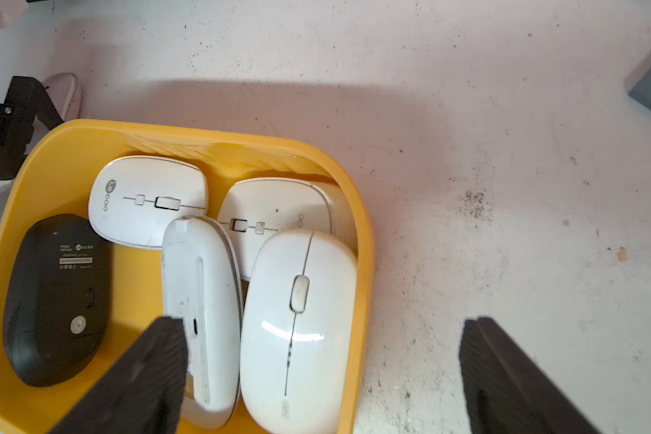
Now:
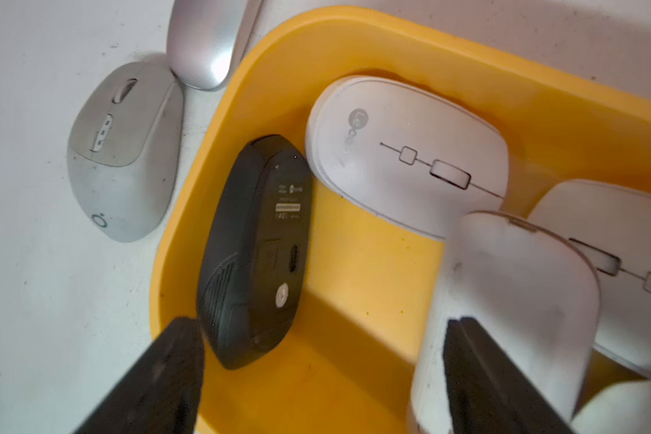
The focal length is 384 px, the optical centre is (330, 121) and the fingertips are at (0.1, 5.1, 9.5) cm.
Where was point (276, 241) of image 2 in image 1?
[62, 285]
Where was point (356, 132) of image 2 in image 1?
[110, 194]
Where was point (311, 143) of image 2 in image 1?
[90, 212]
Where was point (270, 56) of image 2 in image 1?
[41, 162]
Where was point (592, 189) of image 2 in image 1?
[244, 185]
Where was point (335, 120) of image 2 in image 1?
[100, 191]
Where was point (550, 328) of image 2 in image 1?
[199, 271]
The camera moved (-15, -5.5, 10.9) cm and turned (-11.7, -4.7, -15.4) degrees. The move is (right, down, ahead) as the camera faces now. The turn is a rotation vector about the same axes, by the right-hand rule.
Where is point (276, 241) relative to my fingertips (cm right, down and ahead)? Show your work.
Same point in image 1: (62, 285)
Lens distortion: small
Corrected for the turn = (62, 285) rotated by (11.7, 4.7, 15.4) degrees = (96, 129)
Parallax in x = 96 − 276 = -180 px
Pixels from centre = 96 − 330 = -234 px
Depth = (focal length × move right − pixels from centre × move ahead) / parallax = (384 × (-15) − (-234) × 10.9) / (-180) = (-5760 − (-2550.6)) / (-180) = -3209.4 / (-180) = 17.8 cm
Right of the camera ≈ -2.5 cm
Down from the camera ≈ 5.2 cm
From the fingertips = (right, down, depth) − fingertips = (-2.5, 5.2, 17.8) − (0.1, 5.1, 9.5) = (-2.6, 0.1, 8.3) cm
Would closing now pinch that exact spot? no
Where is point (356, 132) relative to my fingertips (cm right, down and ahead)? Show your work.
Same point in image 1: (110, 194)
Lens distortion: small
Corrected for the turn = (110, 194) rotated by (11.7, 4.7, 15.4) degrees = (150, 60)
Parallax in x = 150 − 356 = -206 px
Pixels from centre = 150 − 330 = -180 px
Depth = (focal length × move right − pixels from centre × move ahead) / parallax = (384 × (-15) − (-180) × 10.9) / (-206) = (-5760 − (-1962)) / (-206) = -3798 / (-206) = 18.4 cm
Right of the camera = (x − centre x) × depth / focal length = (356 − 330) × 18.4 / 384 = 1.2 cm
Down from the camera = (y − centre y) × depth / focal length = (132 − 121) × 18.4 / 384 = 0.5 cm
From the fingertips = (right, down, depth) − fingertips = (1.2, 0.5, 18.4) − (0.1, 5.1, 9.5) = (1.1, -4.6, 8.9) cm
Would closing now pinch that exact spot? no
